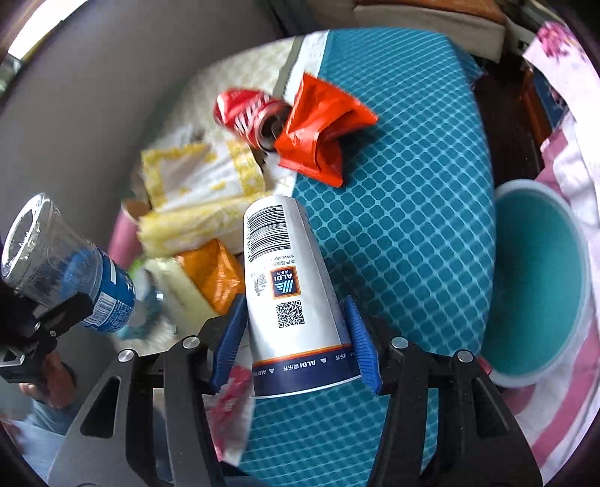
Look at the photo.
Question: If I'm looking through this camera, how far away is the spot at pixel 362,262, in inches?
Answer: About 7 inches.

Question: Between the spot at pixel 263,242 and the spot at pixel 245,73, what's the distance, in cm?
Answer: It's about 35 centimeters.

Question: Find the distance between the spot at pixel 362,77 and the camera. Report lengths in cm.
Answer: Close to 22 centimeters.

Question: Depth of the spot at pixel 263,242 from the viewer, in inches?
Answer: Close to 5 inches.

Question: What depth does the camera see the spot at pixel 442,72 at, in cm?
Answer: Somewhere near 18 centimeters.

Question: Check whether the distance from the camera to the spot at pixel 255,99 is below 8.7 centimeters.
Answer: no

